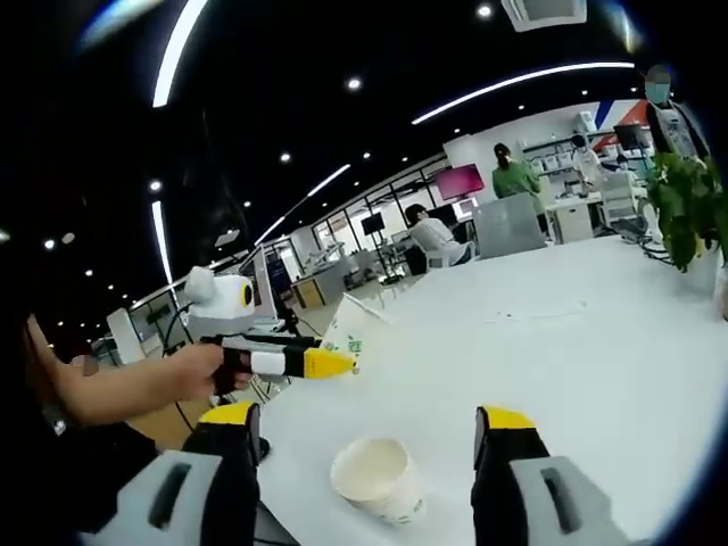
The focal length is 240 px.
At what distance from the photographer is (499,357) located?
0.39 m

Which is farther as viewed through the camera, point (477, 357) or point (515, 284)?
point (515, 284)

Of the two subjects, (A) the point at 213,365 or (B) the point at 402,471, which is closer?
(B) the point at 402,471

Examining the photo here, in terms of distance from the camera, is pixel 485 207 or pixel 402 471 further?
pixel 485 207

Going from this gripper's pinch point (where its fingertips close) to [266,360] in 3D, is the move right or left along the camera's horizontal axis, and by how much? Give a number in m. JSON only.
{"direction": "left", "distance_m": 0.103}

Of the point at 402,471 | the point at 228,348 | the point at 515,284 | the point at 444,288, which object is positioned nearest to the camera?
the point at 402,471

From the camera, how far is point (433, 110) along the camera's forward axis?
105.38 inches

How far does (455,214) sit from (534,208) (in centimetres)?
172.0

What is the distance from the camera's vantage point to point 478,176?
2.47 metres

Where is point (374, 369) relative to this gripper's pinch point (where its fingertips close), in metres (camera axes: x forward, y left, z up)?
(0.418, -0.010, -0.128)

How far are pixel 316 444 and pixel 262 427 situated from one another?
0.19 meters

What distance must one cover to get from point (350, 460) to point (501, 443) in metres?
0.17

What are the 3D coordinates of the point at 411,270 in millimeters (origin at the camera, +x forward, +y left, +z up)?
(4434, -850, 406)

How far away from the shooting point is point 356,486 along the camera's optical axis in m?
0.15

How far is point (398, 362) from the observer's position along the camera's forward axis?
534 mm

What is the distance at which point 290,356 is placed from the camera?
20.9 centimetres

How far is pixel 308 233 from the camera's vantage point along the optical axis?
5.46 metres

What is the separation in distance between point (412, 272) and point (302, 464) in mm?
4284

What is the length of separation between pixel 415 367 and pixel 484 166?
186.89 inches

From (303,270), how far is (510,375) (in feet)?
17.14

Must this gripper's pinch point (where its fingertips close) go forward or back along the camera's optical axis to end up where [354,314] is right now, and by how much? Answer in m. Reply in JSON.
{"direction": "forward", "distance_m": 0.101}

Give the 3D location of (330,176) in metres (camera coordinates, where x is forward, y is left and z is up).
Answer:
(4.206, 0.682, 2.216)

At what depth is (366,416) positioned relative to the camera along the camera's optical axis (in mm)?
390

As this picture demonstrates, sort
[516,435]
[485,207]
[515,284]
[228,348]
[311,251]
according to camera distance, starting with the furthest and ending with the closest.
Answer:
1. [311,251]
2. [485,207]
3. [515,284]
4. [228,348]
5. [516,435]

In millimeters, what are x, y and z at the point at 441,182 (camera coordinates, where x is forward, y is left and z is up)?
(2633, -938, 1349)

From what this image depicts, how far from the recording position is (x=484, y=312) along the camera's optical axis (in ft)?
1.92

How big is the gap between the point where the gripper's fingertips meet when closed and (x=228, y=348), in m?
0.16
